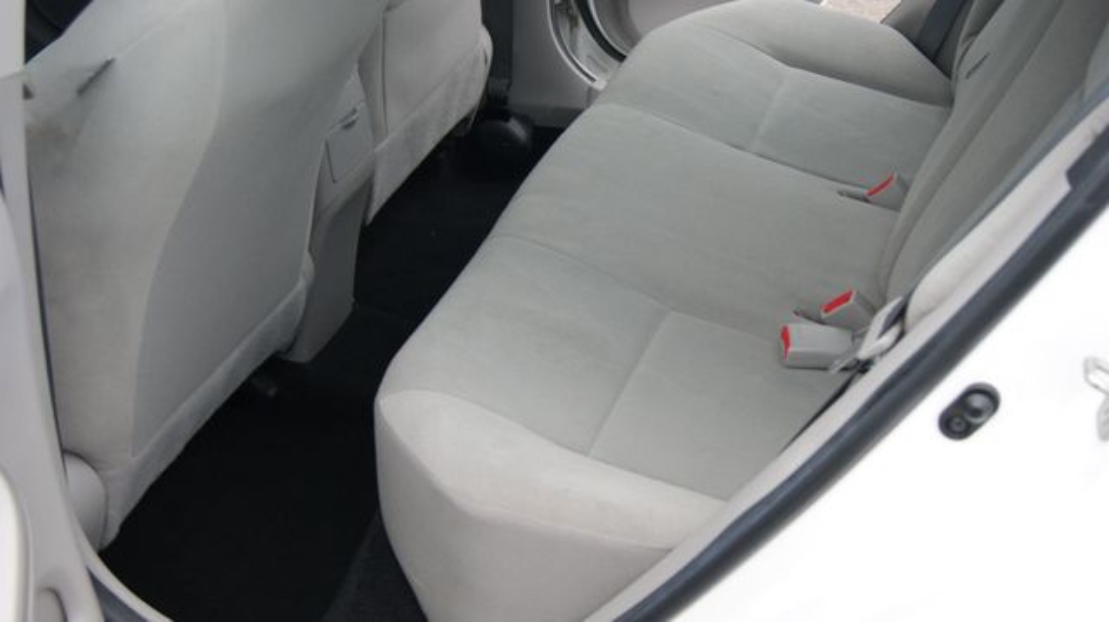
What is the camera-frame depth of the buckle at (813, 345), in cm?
177.0
